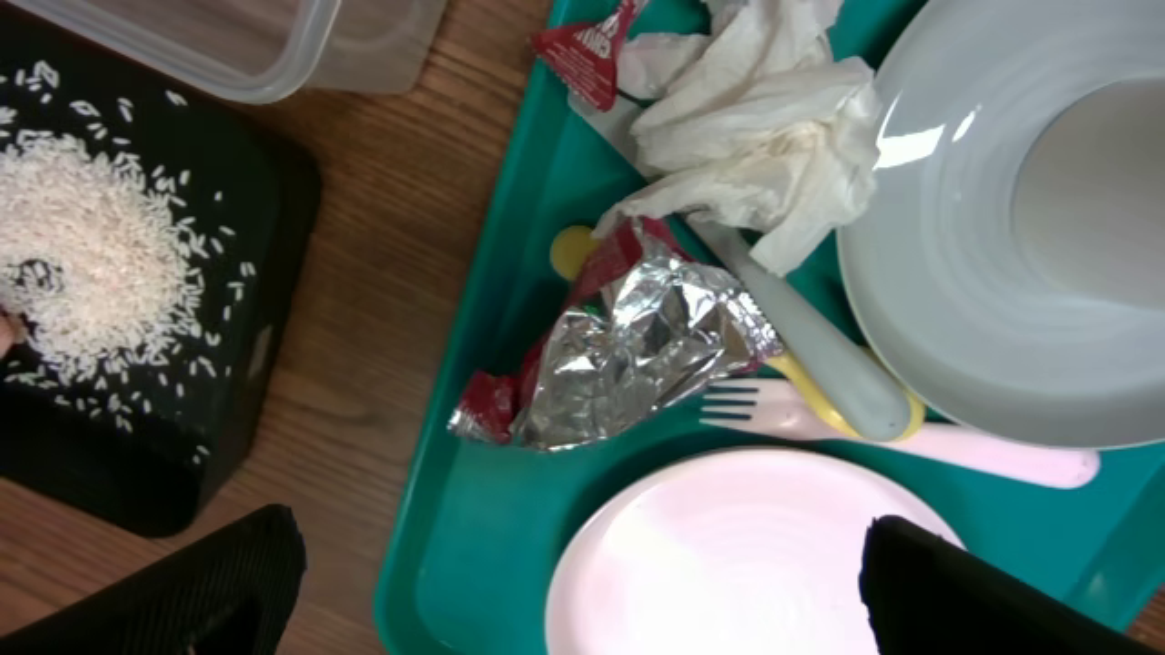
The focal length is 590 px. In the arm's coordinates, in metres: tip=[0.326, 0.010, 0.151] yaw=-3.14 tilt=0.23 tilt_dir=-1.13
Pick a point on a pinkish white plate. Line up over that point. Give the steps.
Pinkish white plate: pixel (710, 566)
Going straight down, the gripper lands at: (612, 359)
Offset right in the picture ~ 0.044 m
Offset up in the picture ~ -0.113 m
Picture right, in the arm's axes = (cos(yaw), sin(yaw)) = (cos(-3.14), sin(-3.14)) = (-1.000, -0.002)
Picture up, in the arm's axes = (-sin(yaw), cos(yaw)) = (0.002, -1.000)
Move = offset right * picture right + offset up * picture up = 0.044 * (-1.000, -0.002) + (-0.113) * (0.002, -1.000) = (-0.044, 0.113) m
New position = tip + move = (0.326, 0.010) + (-0.044, 0.113) = (0.282, 0.123) m
Length of the move = sqrt((-0.044)**2 + 0.113**2) = 0.121 m
Lined up to begin with (within 0.02 m)? 0.121 >= 0.02, so no
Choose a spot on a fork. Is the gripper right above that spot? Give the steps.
Fork: pixel (778, 417)
Going straight down, the gripper lands at: (612, 359)
Offset right in the picture ~ 0.065 m
Offset up in the picture ~ -0.037 m
Picture right, in the arm's axes = (cos(yaw), sin(yaw)) = (cos(-3.14), sin(-3.14)) = (-1.000, -0.002)
Picture up, in the arm's axes = (-sin(yaw), cos(yaw)) = (0.002, -1.000)
Move = offset right * picture right + offset up * picture up = 0.065 * (-1.000, -0.002) + (-0.037) * (0.002, -1.000) = (-0.065, 0.037) m
New position = tip + move = (0.326, 0.010) + (-0.065, 0.037) = (0.261, 0.047) m
Length of the move = sqrt((-0.065)**2 + 0.037**2) = 0.075 m
Lined up (within 0.02 m)? 0.075 >= 0.02, so no
